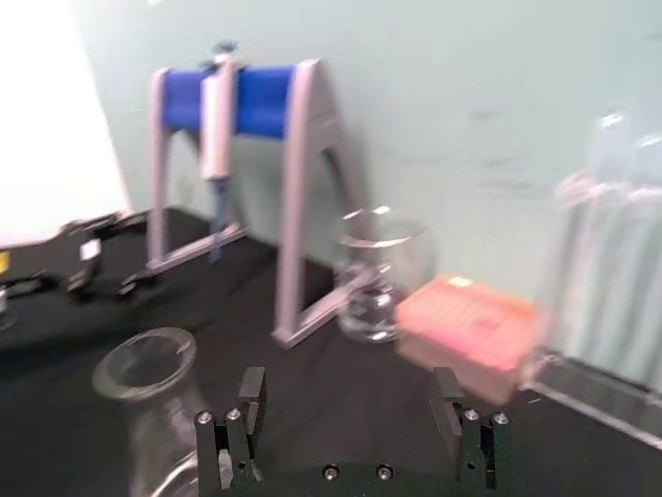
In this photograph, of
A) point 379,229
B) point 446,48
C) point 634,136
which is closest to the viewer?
point 634,136

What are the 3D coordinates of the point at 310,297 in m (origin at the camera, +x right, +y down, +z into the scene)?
(-0.026, 0.061, 0.516)

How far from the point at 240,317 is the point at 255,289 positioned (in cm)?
6.2

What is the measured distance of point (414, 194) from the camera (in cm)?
44.8

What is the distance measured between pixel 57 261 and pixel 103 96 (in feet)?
2.43

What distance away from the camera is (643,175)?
0.960ft

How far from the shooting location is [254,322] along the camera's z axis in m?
0.47

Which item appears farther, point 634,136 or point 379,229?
point 379,229

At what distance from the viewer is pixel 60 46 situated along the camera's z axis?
901mm

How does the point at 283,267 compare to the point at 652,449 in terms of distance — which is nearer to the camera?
the point at 652,449

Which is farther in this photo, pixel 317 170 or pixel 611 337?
pixel 317 170

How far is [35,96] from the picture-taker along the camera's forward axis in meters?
0.90

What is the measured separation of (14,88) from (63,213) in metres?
0.29

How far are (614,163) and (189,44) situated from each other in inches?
23.46

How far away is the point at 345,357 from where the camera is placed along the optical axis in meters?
0.41

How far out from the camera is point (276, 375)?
396mm

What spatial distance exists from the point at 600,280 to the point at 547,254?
47 millimetres

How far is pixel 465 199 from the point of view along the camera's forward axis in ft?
1.34

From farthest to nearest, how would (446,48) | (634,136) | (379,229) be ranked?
(379,229) → (446,48) → (634,136)

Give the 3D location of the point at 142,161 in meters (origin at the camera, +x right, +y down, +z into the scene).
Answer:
(-0.428, -0.196, 0.930)

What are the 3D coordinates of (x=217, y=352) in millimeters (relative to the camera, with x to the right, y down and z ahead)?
(-118, 109, 431)

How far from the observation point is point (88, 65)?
36.70 inches

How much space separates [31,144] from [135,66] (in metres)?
0.35
